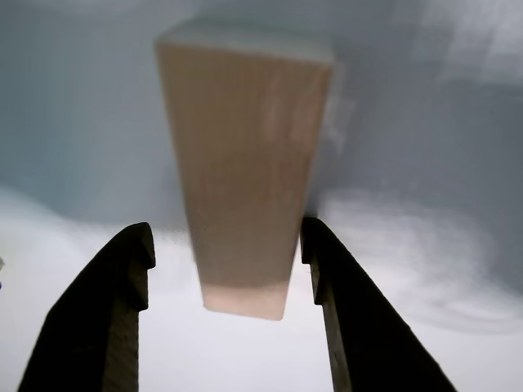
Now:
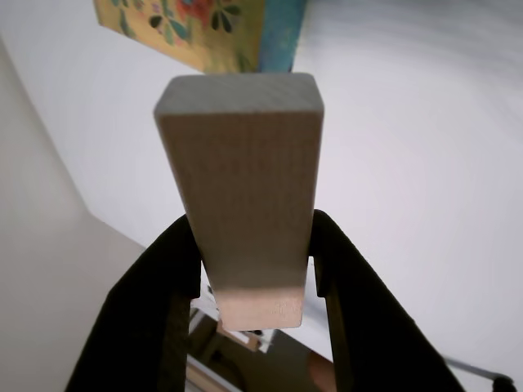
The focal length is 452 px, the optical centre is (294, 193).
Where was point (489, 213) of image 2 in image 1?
[321, 371]
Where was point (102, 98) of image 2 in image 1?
out of view
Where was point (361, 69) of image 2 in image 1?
[77, 234]
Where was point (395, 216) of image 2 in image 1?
[200, 380]
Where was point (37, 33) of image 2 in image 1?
out of view
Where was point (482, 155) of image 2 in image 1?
[284, 318]
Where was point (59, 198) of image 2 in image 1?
out of view
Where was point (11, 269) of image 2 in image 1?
out of view
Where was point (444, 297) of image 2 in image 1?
out of view
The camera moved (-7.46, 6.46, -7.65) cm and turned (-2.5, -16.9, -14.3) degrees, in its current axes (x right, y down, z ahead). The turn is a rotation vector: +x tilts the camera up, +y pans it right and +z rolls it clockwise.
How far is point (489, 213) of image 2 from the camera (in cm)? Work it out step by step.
Same point in image 1: (321, 371)
Lens distortion: too large to triangulate
Depth by eye ~ 25.4 cm
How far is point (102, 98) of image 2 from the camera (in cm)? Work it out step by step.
Same point in image 1: out of view, so can't triangulate
Depth by eye ~ 41.7 cm
